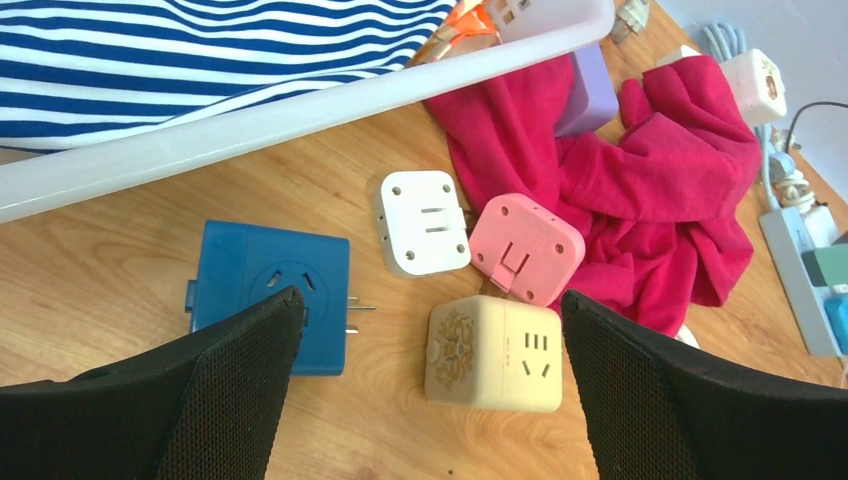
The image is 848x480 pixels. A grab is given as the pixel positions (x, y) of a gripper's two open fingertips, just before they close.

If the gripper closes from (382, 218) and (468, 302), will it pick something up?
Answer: No

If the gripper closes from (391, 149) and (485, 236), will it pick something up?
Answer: No

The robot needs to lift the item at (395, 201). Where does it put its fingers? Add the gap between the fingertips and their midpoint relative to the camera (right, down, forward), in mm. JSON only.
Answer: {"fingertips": [[354, 214], [473, 243]], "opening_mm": 84, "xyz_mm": [-9, -9, 273]}

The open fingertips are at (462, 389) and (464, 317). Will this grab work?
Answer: No

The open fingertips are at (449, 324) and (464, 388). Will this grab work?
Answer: No

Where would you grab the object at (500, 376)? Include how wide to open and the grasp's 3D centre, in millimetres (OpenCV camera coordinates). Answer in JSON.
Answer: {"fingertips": [[455, 284], [519, 424]], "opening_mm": 88, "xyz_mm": [32, 63, 247]}

